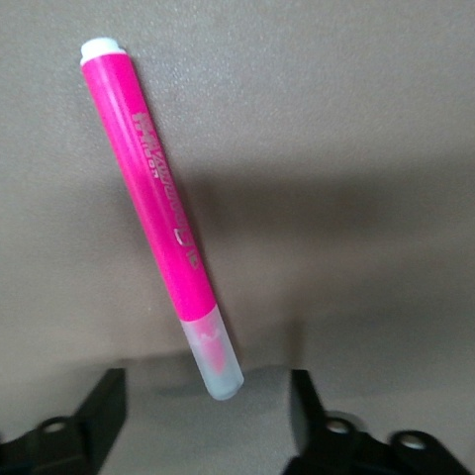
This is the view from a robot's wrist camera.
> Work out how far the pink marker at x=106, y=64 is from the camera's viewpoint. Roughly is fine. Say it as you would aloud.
Twelve centimetres.
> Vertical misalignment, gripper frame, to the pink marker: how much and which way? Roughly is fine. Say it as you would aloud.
Up by twelve centimetres.
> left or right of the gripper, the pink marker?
Left.
